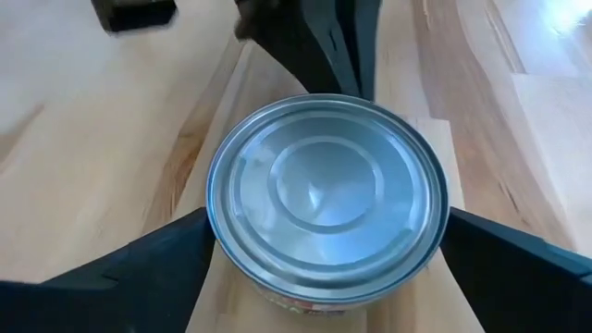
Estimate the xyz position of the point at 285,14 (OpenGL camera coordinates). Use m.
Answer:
(-0.006, 0.064, -0.125)

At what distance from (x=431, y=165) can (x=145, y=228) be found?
4.74 inches

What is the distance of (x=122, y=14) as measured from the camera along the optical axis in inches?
4.90

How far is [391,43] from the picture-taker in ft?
0.697

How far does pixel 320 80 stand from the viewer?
13.6 cm

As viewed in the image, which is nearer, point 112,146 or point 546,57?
point 112,146

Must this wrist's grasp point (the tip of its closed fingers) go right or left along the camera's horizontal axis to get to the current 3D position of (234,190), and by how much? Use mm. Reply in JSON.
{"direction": "left", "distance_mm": 32}

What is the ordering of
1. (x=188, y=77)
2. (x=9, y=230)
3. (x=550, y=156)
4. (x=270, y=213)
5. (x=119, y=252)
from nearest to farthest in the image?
(x=119, y=252) → (x=270, y=213) → (x=9, y=230) → (x=550, y=156) → (x=188, y=77)

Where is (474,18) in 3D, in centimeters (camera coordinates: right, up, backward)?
(13.5, 11.6, -23.1)

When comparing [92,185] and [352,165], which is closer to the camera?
[352,165]

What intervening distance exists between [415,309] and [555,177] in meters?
0.101

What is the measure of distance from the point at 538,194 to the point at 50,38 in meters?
0.329

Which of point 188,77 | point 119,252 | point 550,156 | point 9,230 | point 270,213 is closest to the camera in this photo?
point 119,252

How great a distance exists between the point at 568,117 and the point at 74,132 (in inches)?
10.97

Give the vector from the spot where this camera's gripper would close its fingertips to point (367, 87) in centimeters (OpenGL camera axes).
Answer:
(2.1, 5.5, -3.0)

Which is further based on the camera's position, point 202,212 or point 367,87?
point 367,87

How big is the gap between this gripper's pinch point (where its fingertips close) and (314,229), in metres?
0.020

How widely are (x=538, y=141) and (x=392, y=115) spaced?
105 mm

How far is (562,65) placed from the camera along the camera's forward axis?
0.196 m

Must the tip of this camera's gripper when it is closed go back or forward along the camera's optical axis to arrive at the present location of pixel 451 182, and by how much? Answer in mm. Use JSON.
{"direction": "forward", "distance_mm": 36}

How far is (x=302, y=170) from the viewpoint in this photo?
3.96 inches

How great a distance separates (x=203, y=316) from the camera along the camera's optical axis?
0.112 meters

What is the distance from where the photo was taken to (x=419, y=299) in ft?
0.377

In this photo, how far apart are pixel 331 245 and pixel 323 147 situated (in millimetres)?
34

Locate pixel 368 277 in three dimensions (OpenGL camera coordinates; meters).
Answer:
(0.019, -0.031, -0.084)

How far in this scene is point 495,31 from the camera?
22.0cm

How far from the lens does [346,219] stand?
9.2 centimetres
